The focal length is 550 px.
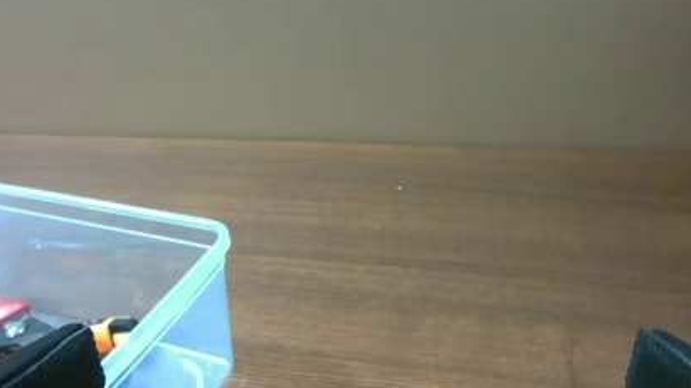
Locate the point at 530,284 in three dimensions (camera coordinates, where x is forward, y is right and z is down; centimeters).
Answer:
(40.4, 13.7, 6.7)

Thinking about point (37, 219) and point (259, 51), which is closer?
point (37, 219)

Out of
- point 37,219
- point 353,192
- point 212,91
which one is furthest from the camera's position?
point 212,91

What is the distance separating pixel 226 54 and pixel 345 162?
0.619ft

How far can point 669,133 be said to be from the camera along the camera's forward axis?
579 mm

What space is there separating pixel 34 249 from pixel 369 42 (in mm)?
372

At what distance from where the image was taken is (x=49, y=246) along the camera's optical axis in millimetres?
398

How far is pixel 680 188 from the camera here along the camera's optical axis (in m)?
0.517

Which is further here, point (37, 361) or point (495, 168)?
point (495, 168)

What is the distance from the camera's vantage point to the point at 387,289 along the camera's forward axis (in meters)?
0.409

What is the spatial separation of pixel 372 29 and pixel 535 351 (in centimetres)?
37.4

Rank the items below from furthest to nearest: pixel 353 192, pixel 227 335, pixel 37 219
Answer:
pixel 353 192 → pixel 37 219 → pixel 227 335

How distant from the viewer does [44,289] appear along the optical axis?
422 millimetres

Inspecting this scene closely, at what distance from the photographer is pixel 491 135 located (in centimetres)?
61.8

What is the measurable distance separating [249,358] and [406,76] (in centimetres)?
36.3

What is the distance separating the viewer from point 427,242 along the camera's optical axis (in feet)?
1.506

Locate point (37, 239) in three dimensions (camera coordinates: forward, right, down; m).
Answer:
(0.397, -0.218, 0.032)

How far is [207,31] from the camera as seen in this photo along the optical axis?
61.5 cm

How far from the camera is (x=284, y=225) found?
0.494 meters

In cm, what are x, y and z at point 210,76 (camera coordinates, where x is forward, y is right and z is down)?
(64.4, -15.9, -14.0)

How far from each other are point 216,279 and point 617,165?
0.453 metres

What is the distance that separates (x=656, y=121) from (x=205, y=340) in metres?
0.516

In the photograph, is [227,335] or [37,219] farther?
[37,219]
